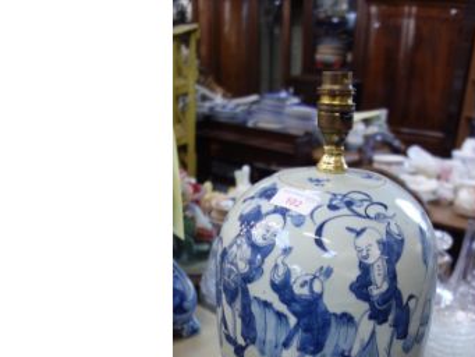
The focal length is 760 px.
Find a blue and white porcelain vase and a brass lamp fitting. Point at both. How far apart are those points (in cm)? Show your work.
Blue and white porcelain vase: pixel (322, 307), depth ≈ 61.2 cm
Brass lamp fitting: pixel (335, 119), depth ≈ 65.1 cm
Offset in the image plane ≈ 15.8 cm
Depth offset = 65.1 − 61.2 = 3.9 cm
Straight-line distance = √(offset in the image plane² + depth offset²) = √(15.8² + 3.9²) = 16.3 cm
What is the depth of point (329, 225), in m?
0.62
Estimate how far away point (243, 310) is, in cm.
63.9
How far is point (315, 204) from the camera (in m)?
0.63
